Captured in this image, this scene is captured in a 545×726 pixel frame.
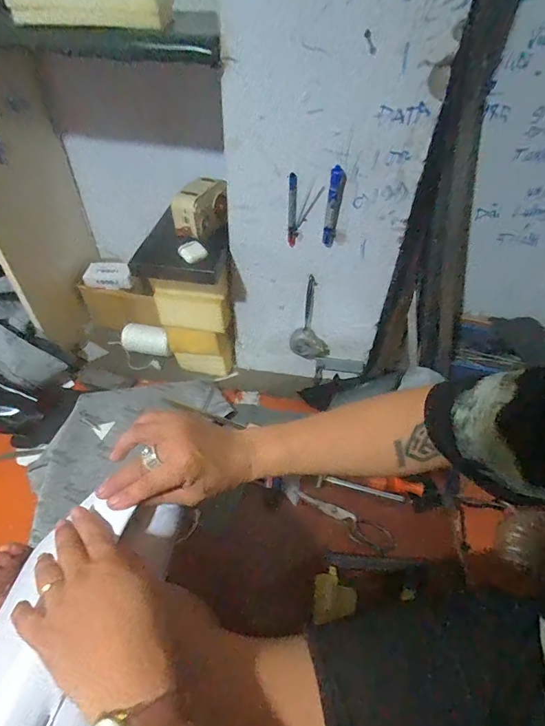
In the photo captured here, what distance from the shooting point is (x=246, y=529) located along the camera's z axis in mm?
753

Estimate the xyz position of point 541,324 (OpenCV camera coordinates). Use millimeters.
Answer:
(687, -99, 1028)

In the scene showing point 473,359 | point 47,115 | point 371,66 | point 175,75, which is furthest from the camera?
point 473,359

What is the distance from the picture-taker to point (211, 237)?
2.520 ft

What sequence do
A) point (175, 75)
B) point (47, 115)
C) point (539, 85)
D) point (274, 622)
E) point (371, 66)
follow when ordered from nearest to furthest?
point (371, 66) → point (175, 75) → point (274, 622) → point (539, 85) → point (47, 115)

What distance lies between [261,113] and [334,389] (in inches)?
24.03

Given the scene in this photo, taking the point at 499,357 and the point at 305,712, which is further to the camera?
the point at 499,357

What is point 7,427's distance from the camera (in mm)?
901

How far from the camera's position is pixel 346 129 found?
61.5 cm

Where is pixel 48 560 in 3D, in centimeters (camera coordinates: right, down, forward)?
(-20.2, 17.8, 36.2)

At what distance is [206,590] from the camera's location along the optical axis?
701 millimetres

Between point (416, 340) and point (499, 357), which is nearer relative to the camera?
point (416, 340)

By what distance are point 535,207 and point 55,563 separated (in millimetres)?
1056

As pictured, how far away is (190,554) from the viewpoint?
0.728m

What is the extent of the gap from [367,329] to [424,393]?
1.560 feet

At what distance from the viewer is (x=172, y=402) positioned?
877mm

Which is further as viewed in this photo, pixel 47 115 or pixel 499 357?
pixel 499 357

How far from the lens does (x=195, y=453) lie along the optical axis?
38.6 cm

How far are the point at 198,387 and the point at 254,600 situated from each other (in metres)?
0.440

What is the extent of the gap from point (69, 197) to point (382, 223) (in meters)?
0.769

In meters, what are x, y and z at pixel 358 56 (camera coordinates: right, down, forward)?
(0.117, -0.416, 0.548)

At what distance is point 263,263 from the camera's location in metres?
0.787

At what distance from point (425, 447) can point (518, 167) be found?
2.356 ft
